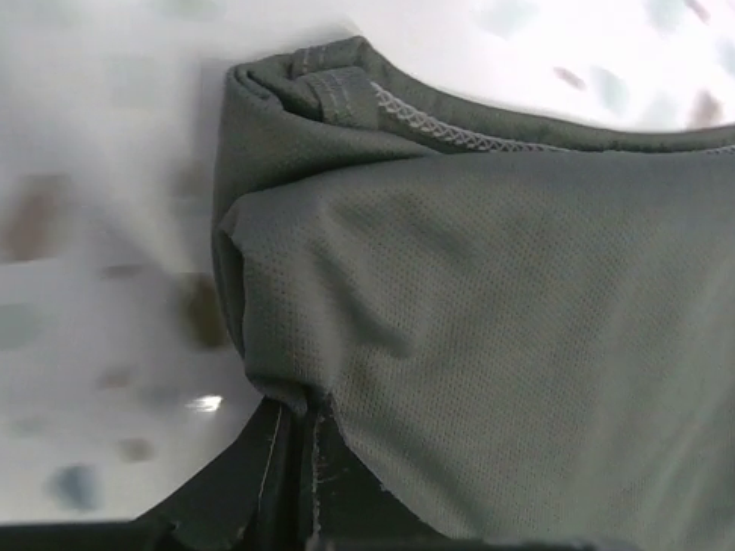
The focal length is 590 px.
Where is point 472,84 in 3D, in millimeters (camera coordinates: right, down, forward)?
(26, -47, 148)

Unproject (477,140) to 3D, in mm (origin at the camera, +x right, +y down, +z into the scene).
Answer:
(28, -35, 157)

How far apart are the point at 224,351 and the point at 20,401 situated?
48 mm

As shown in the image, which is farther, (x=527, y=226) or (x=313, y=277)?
(x=527, y=226)

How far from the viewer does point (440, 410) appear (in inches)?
6.59

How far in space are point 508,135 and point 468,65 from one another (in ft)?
0.077

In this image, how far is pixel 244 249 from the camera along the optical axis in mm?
125

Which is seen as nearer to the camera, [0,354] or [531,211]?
[0,354]

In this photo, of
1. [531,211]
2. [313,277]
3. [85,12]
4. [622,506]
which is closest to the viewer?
[85,12]

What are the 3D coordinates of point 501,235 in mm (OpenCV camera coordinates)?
(35, -10, 158)

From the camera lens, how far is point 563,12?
5.98 inches

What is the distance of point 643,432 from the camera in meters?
0.217

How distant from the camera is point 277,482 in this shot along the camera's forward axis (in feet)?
0.285

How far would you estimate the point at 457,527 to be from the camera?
0.186 metres

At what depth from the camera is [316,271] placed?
0.438 ft

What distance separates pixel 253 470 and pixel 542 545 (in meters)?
0.067

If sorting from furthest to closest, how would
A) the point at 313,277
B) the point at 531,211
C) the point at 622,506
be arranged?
1. the point at 622,506
2. the point at 531,211
3. the point at 313,277

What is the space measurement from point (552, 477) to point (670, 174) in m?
0.103

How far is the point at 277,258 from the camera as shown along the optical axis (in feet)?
0.414

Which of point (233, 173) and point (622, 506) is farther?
point (622, 506)

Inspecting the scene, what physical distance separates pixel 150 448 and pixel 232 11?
0.345ft

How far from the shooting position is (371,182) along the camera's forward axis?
0.139 metres

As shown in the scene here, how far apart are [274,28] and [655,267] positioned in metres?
0.134
